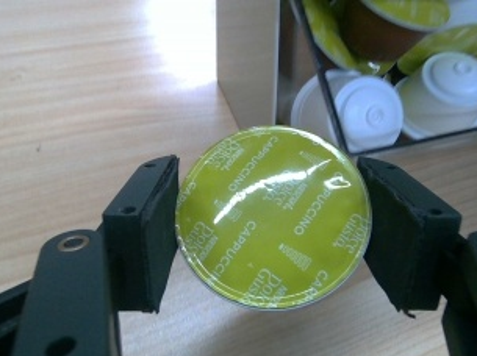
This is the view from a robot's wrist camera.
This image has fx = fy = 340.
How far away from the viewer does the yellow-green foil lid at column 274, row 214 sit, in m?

Roughly 0.085 m

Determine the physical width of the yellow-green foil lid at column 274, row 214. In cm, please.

Roughly 4.9 cm

